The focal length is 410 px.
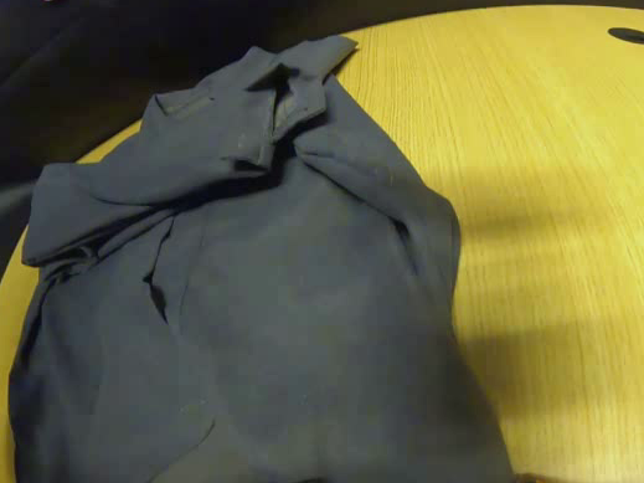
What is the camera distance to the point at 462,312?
15.4cm

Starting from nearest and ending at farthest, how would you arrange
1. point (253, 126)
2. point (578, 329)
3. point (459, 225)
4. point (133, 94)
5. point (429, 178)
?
1. point (578, 329)
2. point (459, 225)
3. point (429, 178)
4. point (253, 126)
5. point (133, 94)

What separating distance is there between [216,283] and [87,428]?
0.145 meters

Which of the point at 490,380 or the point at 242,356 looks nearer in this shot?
the point at 490,380

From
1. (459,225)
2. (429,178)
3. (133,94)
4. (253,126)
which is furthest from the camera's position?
(133,94)

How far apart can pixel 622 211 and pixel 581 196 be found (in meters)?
0.022

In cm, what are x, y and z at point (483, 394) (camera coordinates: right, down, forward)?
(5.8, 6.2, 12.5)

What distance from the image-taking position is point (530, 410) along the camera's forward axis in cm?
11.5

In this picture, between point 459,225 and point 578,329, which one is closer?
point 578,329

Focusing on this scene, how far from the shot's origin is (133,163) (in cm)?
32.4

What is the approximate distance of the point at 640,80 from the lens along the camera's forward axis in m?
0.213

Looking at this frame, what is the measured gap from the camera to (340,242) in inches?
8.01

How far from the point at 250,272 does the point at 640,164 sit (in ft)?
0.746

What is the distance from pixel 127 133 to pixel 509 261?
25.53 inches

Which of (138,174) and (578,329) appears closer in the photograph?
(578,329)

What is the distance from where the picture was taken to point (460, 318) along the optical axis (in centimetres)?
15.3

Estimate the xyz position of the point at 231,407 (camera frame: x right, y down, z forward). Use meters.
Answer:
(-0.045, 0.083, 0.165)

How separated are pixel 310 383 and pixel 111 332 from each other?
0.584ft

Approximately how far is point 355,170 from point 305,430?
154 millimetres

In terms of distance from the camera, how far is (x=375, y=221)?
20.0cm

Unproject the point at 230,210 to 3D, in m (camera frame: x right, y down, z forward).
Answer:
(-0.063, -0.026, 0.269)

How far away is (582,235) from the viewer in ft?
0.499

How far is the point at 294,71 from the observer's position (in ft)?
1.004
